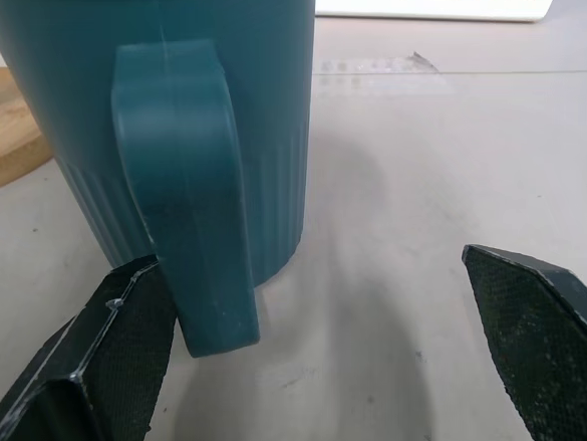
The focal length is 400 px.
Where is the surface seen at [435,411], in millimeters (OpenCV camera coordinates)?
(34, 46, 96)

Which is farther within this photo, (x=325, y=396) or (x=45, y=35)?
(x=325, y=396)

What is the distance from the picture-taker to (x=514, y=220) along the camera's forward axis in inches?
5.75

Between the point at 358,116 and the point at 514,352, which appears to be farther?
the point at 358,116

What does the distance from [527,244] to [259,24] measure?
11.7cm

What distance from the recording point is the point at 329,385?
0.101 metres

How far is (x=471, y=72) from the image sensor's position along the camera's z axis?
24.0 centimetres

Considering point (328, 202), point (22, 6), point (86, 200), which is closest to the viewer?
point (22, 6)

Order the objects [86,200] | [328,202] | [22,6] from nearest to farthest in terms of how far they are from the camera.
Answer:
[22,6] → [86,200] → [328,202]

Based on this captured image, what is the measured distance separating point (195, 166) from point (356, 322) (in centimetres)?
7.3

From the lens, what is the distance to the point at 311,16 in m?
0.089

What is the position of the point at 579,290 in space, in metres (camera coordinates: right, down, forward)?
(0.050, 0.012, 0.070)

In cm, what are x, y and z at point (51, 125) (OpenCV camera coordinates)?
(-5.0, -2.0, 8.0)

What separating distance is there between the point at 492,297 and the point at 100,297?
0.261ft

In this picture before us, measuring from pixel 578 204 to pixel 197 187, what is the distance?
154mm

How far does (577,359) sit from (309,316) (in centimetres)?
6.6

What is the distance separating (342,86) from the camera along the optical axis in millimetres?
225

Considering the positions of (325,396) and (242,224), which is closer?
(242,224)

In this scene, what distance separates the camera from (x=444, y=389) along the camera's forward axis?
10.0 cm

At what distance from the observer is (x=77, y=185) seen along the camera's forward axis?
90mm

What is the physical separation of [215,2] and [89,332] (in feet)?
0.188

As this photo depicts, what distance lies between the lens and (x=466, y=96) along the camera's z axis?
21.7 centimetres

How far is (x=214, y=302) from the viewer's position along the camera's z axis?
8.4cm
